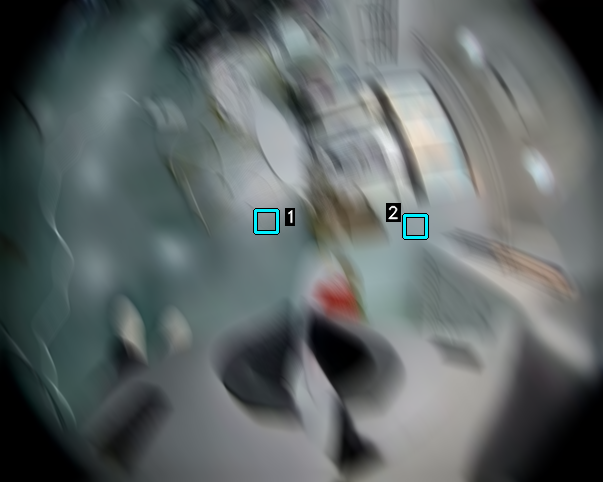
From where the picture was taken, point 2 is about 2.9 m away.
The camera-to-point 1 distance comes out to 1.5 m.
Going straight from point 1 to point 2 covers 3.4 m.
